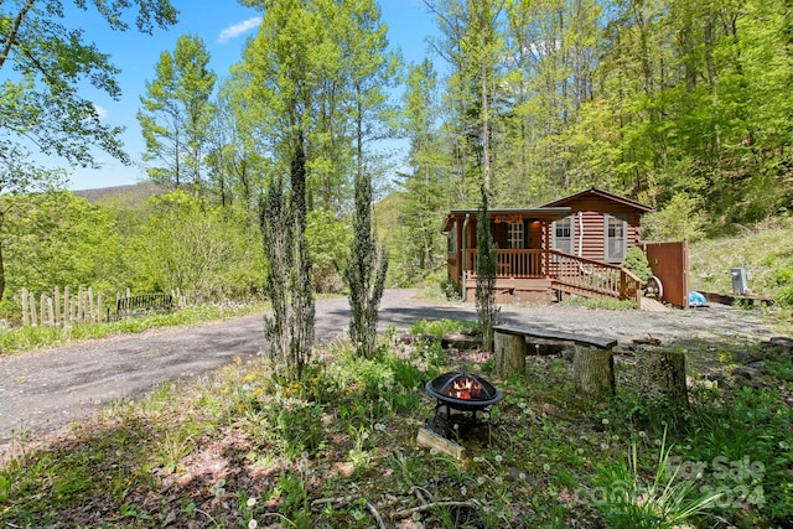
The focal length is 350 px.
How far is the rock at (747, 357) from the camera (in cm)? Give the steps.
Opposite edges: (735, 357), (760, 358)
Physical size ≈ 33.1 cm
Size in the image = √((760 - 735)² + (358 - 357)²) = 25 px
Depth = focal length × physical size / size in the image = 350 × 33.1 / 25 = 463.4 cm
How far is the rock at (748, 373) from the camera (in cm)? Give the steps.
Opposite edges: (732, 370), (761, 375)
Physical size ≈ 32.2 cm
Size in the image = √((761 - 732)² + (375 - 370)²) = 29 px
Depth = focal length × physical size / size in the image = 350 × 32.2 / 29 = 388.6 cm
